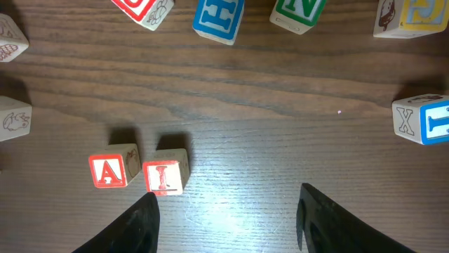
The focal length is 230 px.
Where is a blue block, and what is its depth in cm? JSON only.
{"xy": [219, 13], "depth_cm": 15.5}
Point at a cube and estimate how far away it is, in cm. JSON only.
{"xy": [165, 169], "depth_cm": 18.3}
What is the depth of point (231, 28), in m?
0.156
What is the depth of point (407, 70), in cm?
18.3
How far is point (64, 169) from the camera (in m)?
0.223
